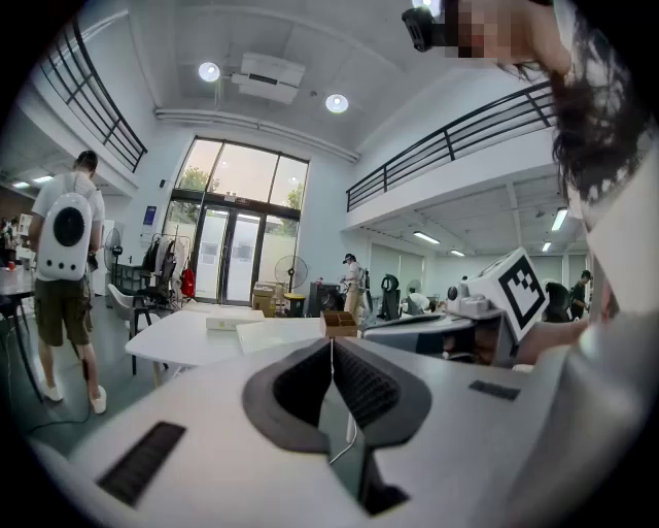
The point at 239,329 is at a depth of 0.635 meters.
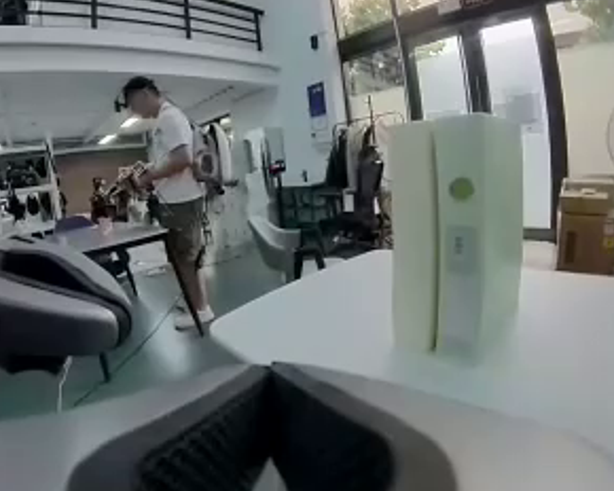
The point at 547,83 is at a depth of 2.548 meters.
